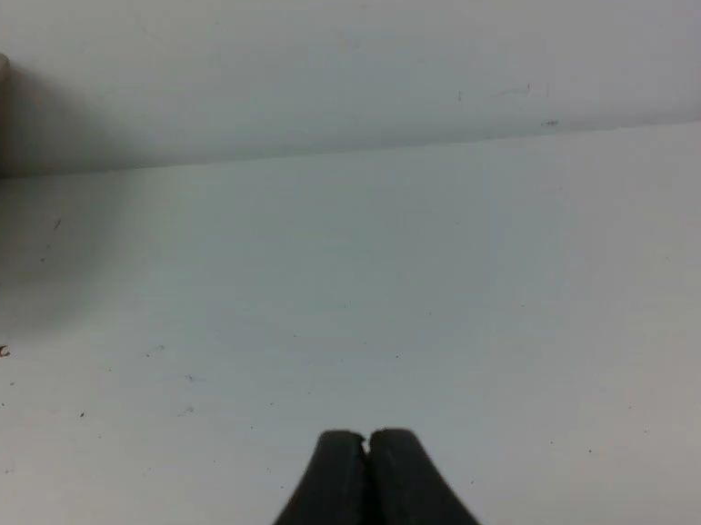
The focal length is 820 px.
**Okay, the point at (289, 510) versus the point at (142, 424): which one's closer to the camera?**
The point at (289, 510)

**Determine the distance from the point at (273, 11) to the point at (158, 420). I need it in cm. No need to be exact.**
30 centimetres

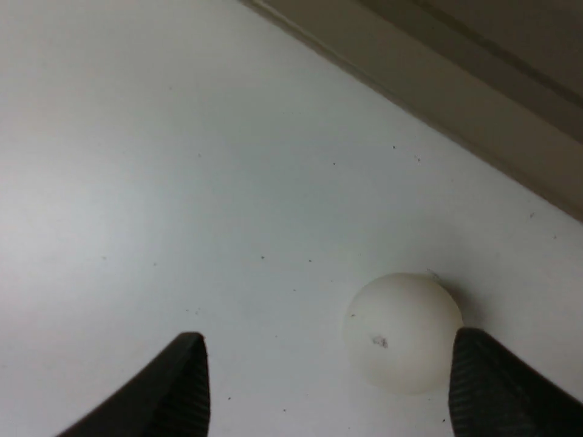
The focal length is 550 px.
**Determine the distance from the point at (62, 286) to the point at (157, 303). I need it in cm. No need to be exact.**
4 centimetres

